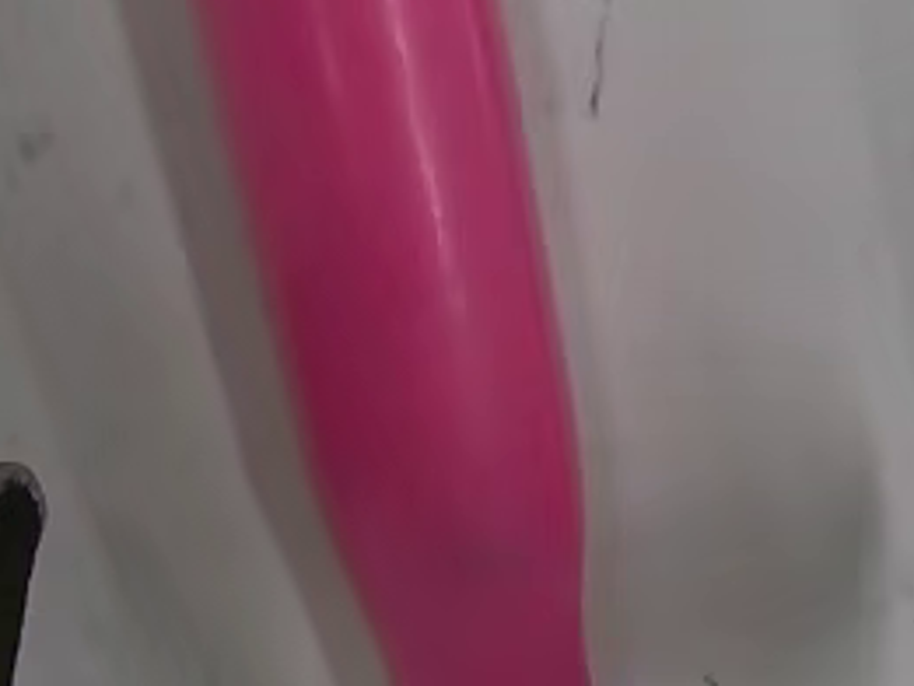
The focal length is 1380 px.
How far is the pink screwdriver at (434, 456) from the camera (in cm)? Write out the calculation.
Actual span ≈ 1.9 cm
Edges: (312, 480), (577, 430)
Apparent span = √((577 - 312)² + (480 - 430)²) = 270 px
Distance = focal length × actual span / apparent span = 1380 × 1.9 / 270 = 9.7 cm
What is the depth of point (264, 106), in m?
0.088
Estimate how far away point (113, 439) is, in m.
0.105
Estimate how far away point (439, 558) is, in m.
0.096
